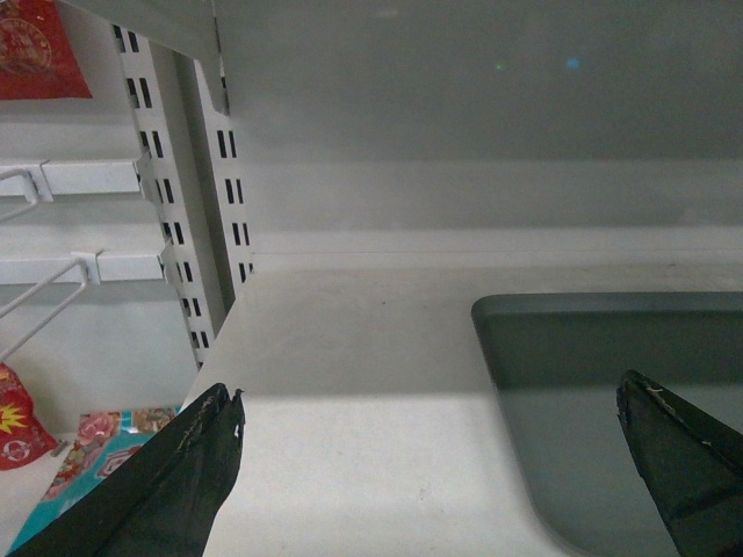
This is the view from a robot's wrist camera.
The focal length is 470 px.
Need the vertical delta between the gripper's pointing axis and the red packet at pixel 40,69 in gripper coordinates.
[A] down 0.03 m
[B] up 0.03 m
-> B
what's the side-to-side gap from the fingers to the red packet at pixel 40,69
[A] right 0.28 m
[B] left 0.28 m
-> B
Depth to the red packet at pixel 40,69, please.
[A] 0.37 m
[B] 0.71 m
-> A
